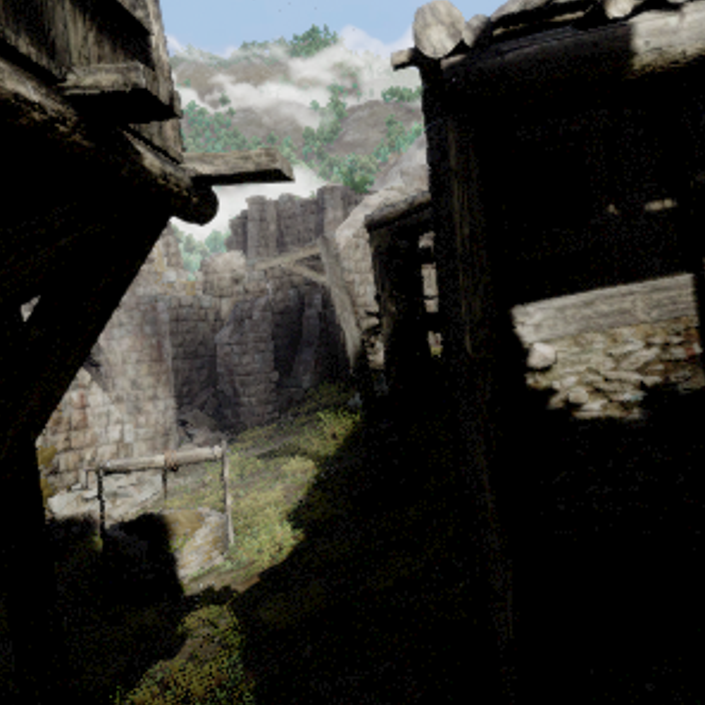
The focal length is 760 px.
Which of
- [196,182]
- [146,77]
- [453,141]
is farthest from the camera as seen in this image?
[453,141]

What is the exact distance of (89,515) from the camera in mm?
17340

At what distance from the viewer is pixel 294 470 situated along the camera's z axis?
17.3m

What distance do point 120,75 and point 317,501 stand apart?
12.0 meters

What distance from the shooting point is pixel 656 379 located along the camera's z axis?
7.63 meters

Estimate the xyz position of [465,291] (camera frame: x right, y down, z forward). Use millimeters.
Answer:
(882, -472, 5833)

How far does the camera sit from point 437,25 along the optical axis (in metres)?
5.92

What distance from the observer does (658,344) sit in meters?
7.65

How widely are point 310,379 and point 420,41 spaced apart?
22.0 m

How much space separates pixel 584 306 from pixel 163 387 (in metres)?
15.2

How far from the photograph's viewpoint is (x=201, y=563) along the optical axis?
1278 centimetres

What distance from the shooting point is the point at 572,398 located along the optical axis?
7.77m

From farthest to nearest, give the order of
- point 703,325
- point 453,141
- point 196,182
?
point 703,325 → point 453,141 → point 196,182

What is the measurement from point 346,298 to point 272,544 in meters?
4.41

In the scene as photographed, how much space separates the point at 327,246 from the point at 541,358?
22.1 feet

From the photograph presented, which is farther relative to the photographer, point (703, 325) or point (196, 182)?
point (703, 325)

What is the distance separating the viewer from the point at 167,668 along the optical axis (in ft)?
31.1

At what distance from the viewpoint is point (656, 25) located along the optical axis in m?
5.59

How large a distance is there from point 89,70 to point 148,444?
17976 millimetres

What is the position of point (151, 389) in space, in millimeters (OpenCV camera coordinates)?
(-5255, 955, 20576)

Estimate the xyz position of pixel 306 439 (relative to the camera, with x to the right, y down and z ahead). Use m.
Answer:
(-1.15, 2.21, 19.70)
